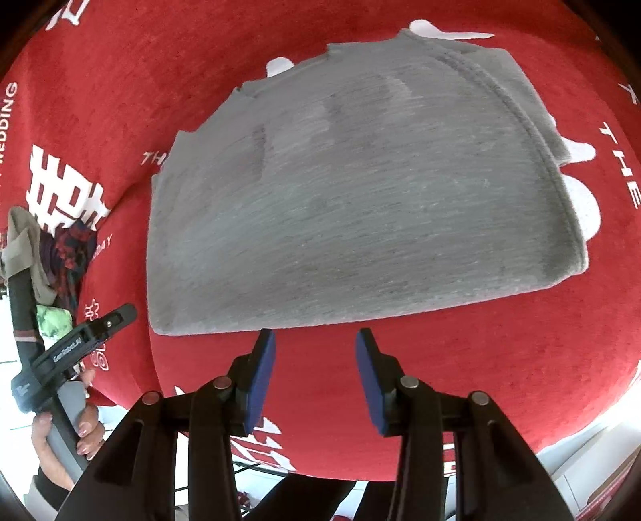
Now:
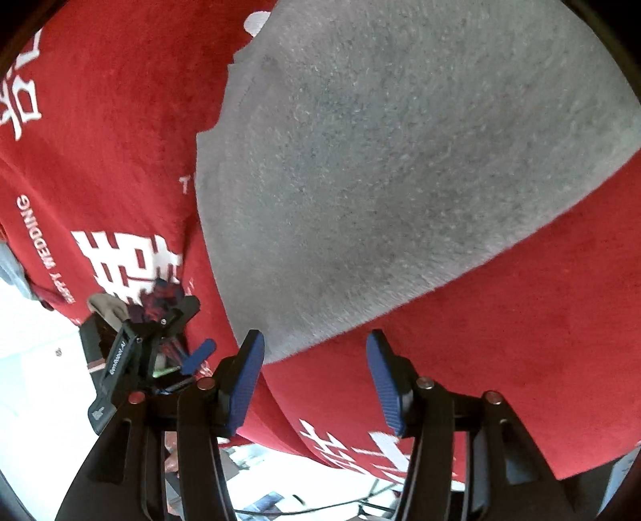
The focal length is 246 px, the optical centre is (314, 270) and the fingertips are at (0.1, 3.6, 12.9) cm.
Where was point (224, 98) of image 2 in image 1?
[214, 113]
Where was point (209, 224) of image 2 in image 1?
[157, 216]
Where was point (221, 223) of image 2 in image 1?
[169, 224]
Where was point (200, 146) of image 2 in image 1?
[177, 143]
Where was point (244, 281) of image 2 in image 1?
[173, 276]
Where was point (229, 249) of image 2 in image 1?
[168, 247]
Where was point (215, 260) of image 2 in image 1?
[152, 247]
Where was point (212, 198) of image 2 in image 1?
[168, 198]
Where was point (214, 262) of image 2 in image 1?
[150, 248]
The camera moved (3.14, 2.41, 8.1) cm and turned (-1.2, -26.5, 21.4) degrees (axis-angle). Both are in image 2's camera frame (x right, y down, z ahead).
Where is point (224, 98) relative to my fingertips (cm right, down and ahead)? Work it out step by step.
Match in image 1: (214, 113)
Lens distortion: too large to triangulate
Depth ≈ 20.5 cm
Right of the camera ≈ -9.7 cm
Down from the camera ≈ -18.6 cm
From the fingertips = (right, down, depth) − fingertips = (-9.7, -18.6, 20.5) − (0.1, 3.6, 12.9) = (-9.8, -22.2, 7.6) cm
If I closed now, would that point be between the fingertips? no
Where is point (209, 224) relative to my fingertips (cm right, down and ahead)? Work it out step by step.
Match in image 1: (157, 216)
Lens distortion: too large to triangulate
Depth ≈ 21.4 cm
Right of the camera ≈ -9.9 cm
Down from the camera ≈ -4.3 cm
From the fingertips = (right, down, depth) − fingertips = (-9.9, -4.3, 21.4) − (0.1, 3.6, 12.9) = (-10.0, -7.9, 8.5) cm
If I closed now, would that point be between the fingertips? no
